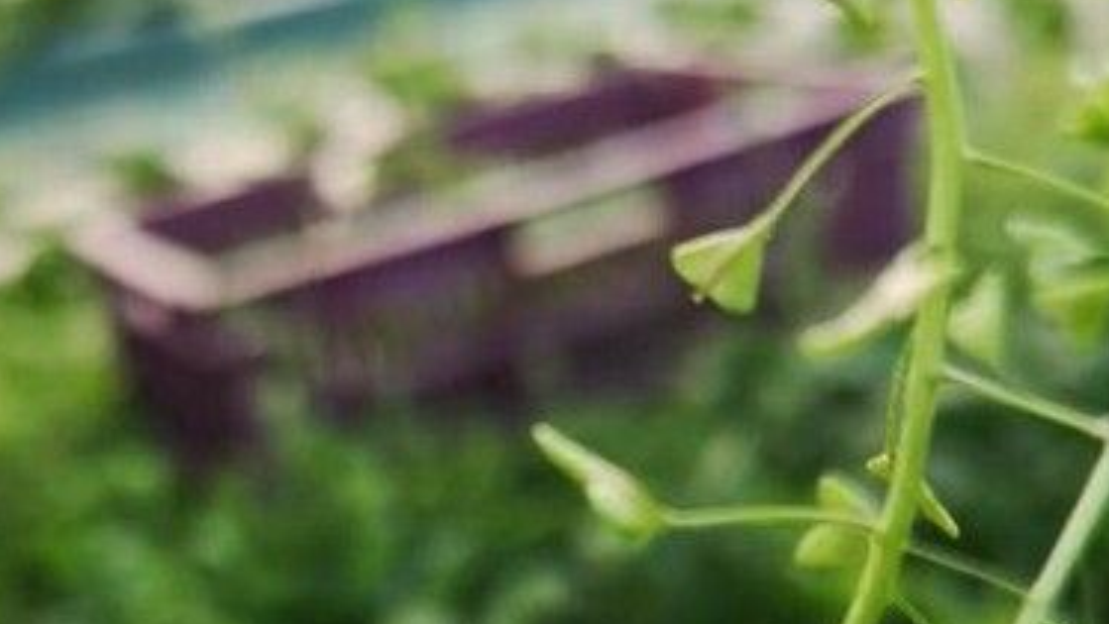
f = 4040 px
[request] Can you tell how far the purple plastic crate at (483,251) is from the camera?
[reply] About 251.7 cm
